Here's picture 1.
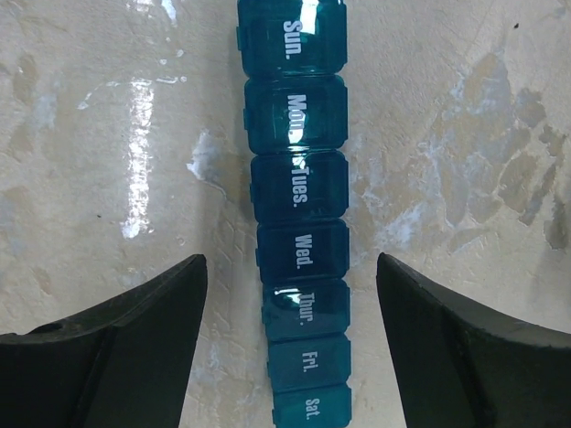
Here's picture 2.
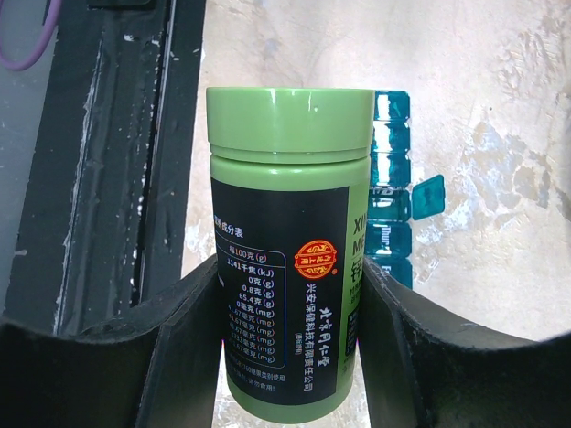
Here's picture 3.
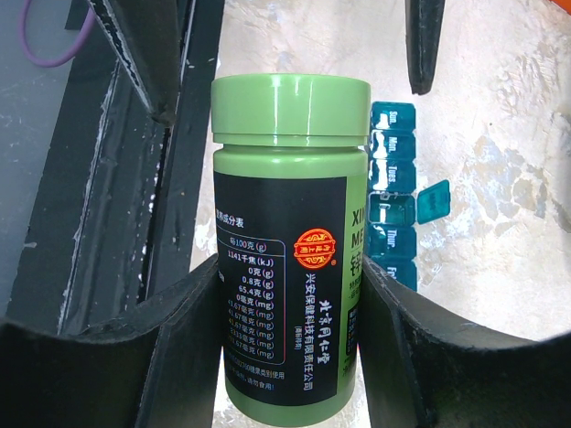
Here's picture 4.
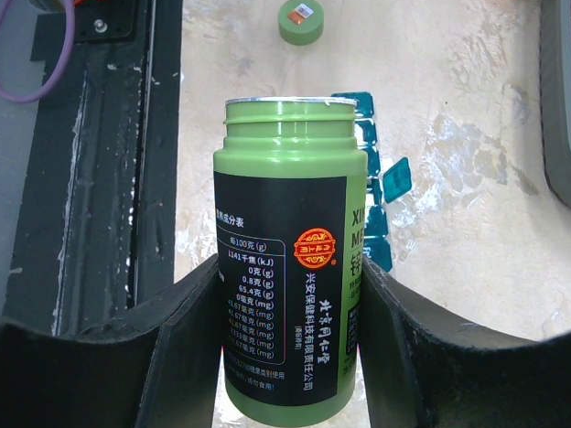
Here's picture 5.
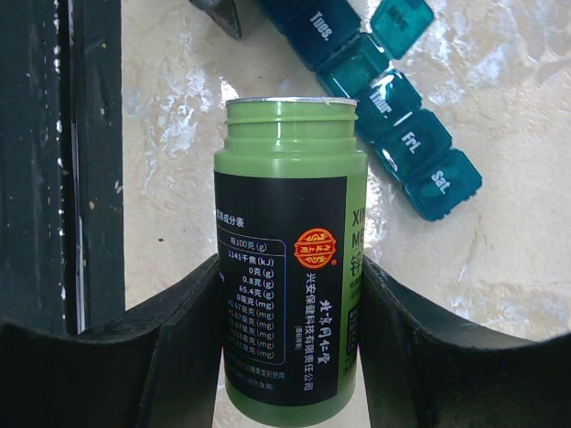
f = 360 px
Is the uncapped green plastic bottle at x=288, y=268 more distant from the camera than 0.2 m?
No
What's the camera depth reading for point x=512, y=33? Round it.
Around 0.22 m
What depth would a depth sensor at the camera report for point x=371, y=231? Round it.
Around 0.23 m
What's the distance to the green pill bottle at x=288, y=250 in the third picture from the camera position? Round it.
Around 0.10 m
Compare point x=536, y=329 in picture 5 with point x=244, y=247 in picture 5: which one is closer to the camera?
Point x=244, y=247 in picture 5
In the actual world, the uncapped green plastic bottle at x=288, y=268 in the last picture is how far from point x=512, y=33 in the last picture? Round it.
Around 0.22 m
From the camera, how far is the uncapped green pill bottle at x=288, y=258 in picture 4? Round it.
Around 0.10 m
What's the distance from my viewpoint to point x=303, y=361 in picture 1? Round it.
Around 0.17 m
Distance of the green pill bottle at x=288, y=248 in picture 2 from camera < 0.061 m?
No
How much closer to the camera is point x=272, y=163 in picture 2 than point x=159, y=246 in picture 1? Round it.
0.08 m
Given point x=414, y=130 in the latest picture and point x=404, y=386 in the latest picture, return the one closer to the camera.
Point x=404, y=386 in the latest picture
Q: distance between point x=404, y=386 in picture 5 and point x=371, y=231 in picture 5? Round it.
Around 0.16 m
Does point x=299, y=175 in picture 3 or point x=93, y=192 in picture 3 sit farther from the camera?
Point x=93, y=192 in picture 3
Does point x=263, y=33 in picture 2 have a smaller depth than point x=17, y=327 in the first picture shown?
No
